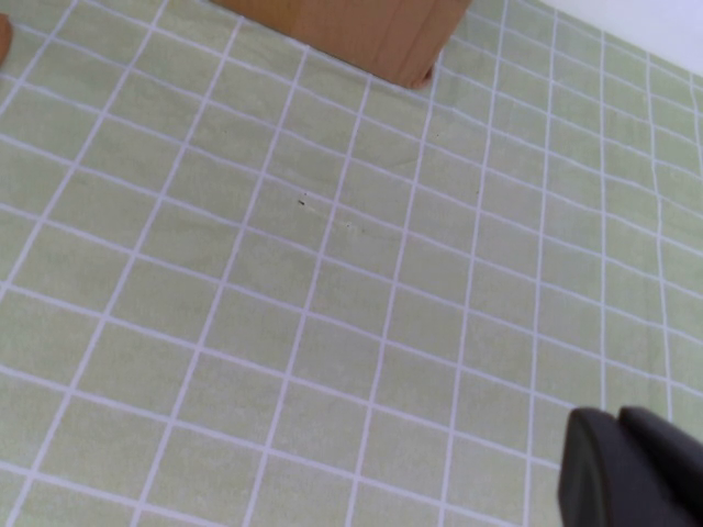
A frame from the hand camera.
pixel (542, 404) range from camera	413 mm
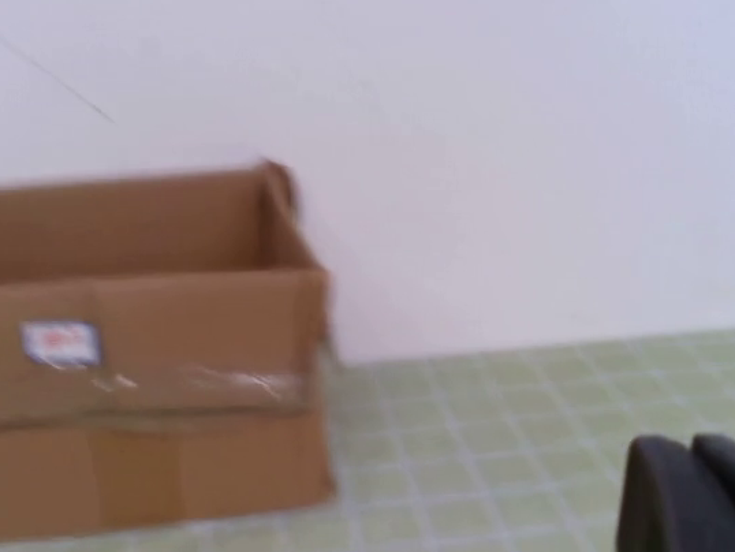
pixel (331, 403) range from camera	702 mm
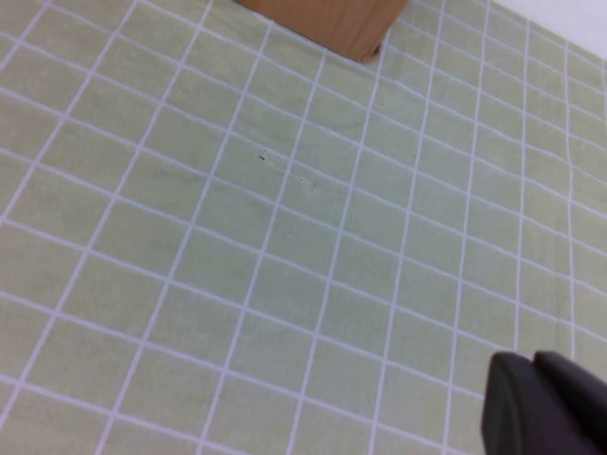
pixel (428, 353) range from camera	397 mm
